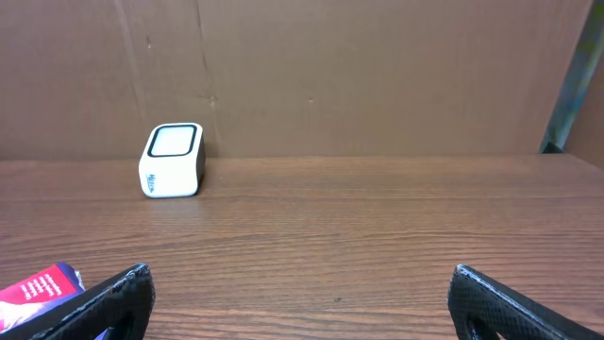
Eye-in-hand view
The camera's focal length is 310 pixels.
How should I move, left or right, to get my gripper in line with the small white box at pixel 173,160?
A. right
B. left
B.
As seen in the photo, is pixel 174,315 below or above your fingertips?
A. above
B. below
B.
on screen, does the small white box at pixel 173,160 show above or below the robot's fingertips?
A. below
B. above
B.
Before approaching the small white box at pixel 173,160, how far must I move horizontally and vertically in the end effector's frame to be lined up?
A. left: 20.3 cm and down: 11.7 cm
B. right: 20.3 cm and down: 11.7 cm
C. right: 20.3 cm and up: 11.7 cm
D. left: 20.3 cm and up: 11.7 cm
A.
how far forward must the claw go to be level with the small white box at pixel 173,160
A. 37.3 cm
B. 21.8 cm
A.
